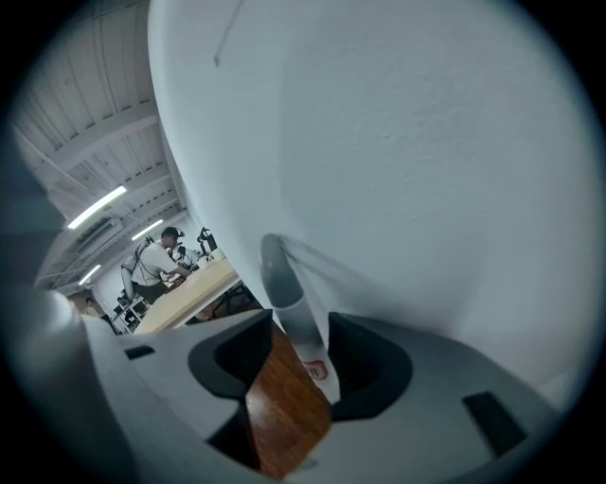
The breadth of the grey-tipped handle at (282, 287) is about 0.02 m.
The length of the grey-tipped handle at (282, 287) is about 0.05 m.
